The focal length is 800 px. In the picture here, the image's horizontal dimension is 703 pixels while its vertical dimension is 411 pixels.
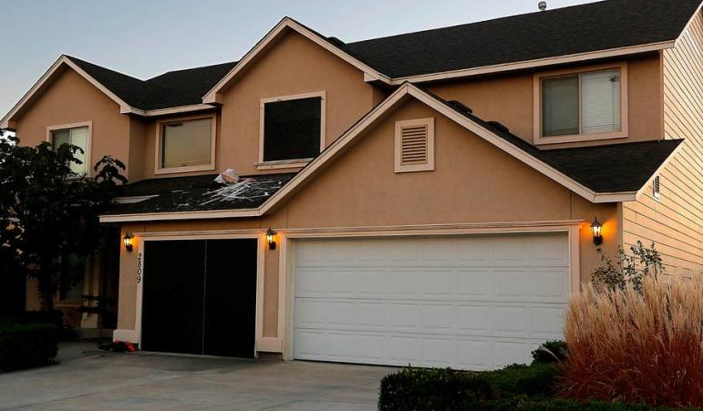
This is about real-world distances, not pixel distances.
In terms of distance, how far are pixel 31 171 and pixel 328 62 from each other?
728 cm

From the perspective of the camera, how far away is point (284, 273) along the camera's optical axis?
48.9ft

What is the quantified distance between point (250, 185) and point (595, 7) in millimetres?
8456

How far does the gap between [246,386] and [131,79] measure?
42.5 feet

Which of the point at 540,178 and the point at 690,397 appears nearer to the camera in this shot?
the point at 690,397

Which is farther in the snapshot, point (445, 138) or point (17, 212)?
point (17, 212)

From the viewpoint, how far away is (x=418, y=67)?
17.1 metres

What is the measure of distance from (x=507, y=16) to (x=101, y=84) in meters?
10.2

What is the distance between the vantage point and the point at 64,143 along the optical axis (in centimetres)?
1943

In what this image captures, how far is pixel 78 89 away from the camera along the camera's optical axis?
20.7 m

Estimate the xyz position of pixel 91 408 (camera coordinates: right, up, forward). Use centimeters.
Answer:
(-325, -254, 995)

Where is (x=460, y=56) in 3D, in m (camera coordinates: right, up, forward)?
(2.30, 3.15, 16.98)

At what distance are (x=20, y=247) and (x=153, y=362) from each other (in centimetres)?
561

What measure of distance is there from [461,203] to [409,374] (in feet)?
20.7

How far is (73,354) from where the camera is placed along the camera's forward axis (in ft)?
52.2

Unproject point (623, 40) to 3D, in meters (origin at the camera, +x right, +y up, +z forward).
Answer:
(5.04, 3.06, 14.94)

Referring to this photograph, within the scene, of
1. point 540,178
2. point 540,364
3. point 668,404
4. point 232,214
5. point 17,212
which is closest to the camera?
point 668,404

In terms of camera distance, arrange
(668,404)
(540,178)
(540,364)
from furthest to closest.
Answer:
1. (540,178)
2. (540,364)
3. (668,404)

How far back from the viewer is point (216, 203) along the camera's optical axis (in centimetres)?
1572

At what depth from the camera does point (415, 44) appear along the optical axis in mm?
19178

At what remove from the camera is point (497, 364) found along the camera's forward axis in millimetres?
12921

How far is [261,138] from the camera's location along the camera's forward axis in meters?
17.9

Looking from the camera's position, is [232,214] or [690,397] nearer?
[690,397]
